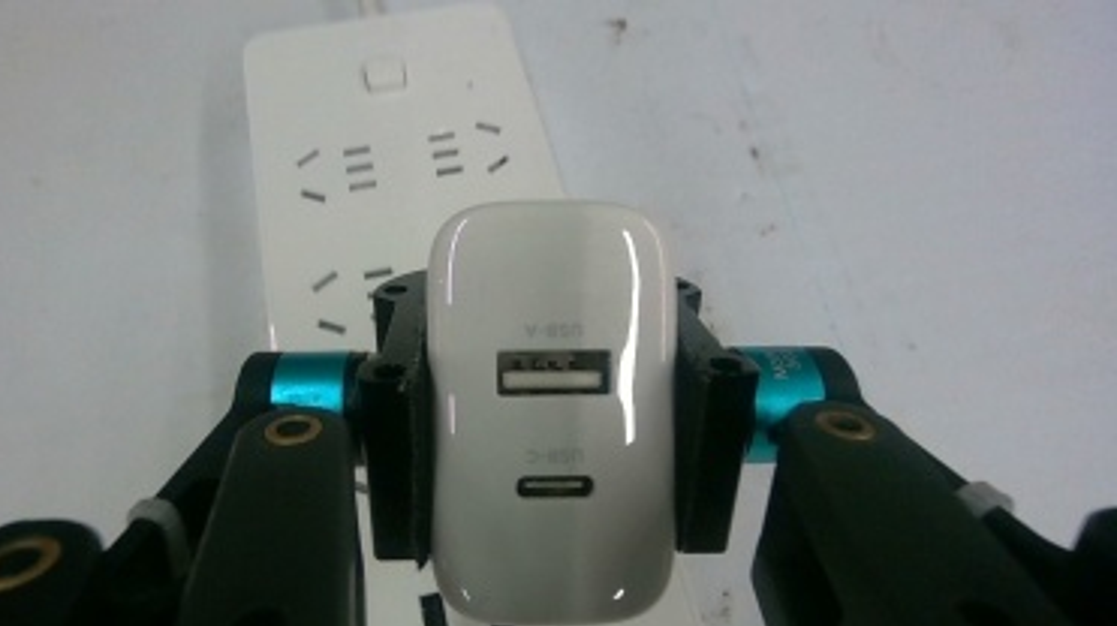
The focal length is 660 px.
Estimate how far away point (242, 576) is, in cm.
5.5
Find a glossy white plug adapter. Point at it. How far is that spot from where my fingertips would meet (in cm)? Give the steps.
Where the fingertips would meet: at (530, 397), depth ≈ 11.2 cm
Glossy white plug adapter: at (552, 338), depth ≈ 9.3 cm
Ahead = object depth - fingertip depth = 9.3 - 11.2 = -1.9 cm
Right of the fingertips ≈ 0.2 cm
Down from the fingertips ≈ -1.0 cm
Distance = √(ahead² + right² + down²) = √((-1.9)² + 0.2² + (-1.0)²) = 2.2 cm
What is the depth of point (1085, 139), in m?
0.236
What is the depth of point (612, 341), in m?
0.092
